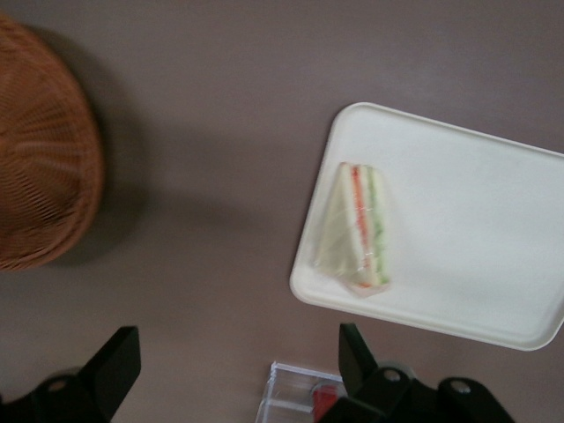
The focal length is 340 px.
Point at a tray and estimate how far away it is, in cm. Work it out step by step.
Location: (474, 202)
Edges: (419, 327), (469, 130)
Apparent size = √((469 − 419)² + (327 − 130)²) = 203 px
True size ≈ 26.9 cm
Distance from the camera = focal length × true size ÷ apparent size = 340 × 26.9 ÷ 203 = 45.1 cm
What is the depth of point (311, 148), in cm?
40.9
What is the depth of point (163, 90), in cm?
39.4
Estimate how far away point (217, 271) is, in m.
0.464
